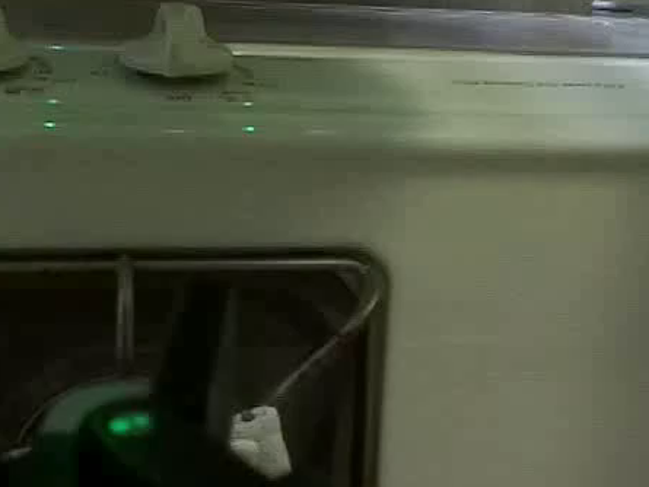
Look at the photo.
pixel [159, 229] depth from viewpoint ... 427 mm
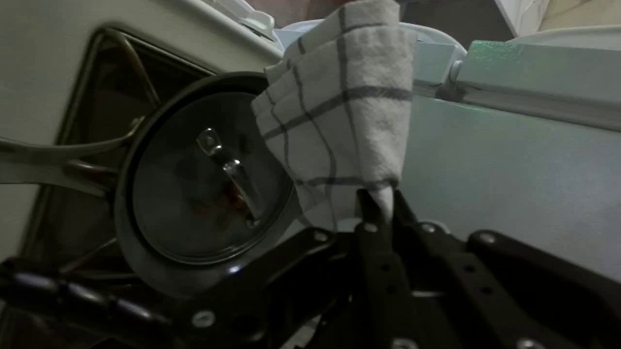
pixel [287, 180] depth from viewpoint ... 389 mm
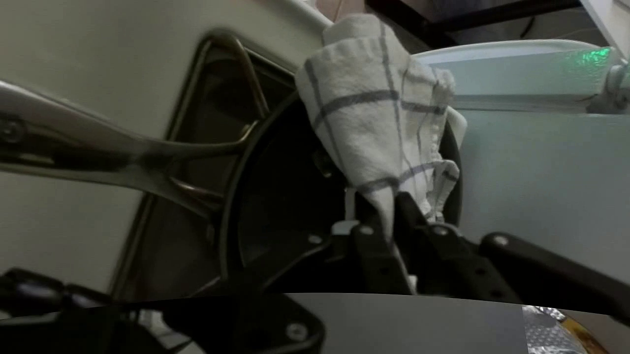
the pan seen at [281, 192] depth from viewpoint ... 237 mm
